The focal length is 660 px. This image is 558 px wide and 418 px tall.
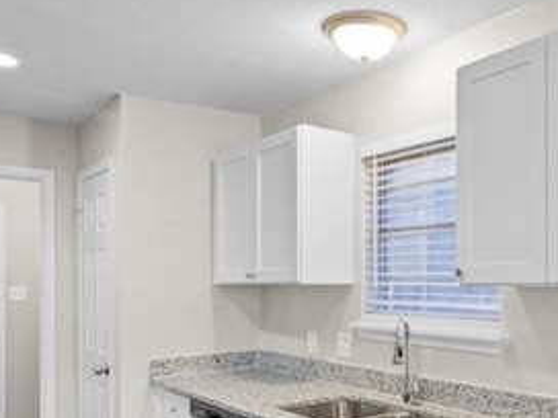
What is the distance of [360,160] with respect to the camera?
3.22 metres

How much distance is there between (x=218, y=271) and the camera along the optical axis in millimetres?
3842

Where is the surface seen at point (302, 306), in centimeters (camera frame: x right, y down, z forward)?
(14, 54, 365)

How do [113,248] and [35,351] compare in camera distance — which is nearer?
[113,248]

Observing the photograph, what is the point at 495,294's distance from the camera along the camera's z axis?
242 cm

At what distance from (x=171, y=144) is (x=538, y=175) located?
2458 mm

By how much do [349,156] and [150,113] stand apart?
1192mm

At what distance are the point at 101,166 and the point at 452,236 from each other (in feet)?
6.96

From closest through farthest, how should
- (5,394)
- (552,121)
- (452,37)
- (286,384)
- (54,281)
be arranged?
(552,121) < (452,37) < (286,384) < (54,281) < (5,394)

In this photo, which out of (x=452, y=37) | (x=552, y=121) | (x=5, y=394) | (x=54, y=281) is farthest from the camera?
(x=5, y=394)

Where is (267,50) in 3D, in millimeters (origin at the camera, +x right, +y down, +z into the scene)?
(-23, -666, 2992)

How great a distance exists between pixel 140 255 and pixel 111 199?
0.34 m

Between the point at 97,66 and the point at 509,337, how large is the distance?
223 centimetres

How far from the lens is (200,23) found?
2.75 meters

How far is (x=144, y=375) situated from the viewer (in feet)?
11.9

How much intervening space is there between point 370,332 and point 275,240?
650 millimetres

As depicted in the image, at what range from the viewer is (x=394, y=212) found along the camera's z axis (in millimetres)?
3027

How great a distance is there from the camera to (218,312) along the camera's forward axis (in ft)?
12.8

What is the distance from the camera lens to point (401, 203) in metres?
2.99

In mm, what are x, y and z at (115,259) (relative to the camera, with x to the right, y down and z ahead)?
(-816, 281, 3693)

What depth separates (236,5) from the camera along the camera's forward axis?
2562mm

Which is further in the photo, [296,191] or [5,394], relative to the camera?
[5,394]

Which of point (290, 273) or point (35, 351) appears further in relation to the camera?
point (35, 351)
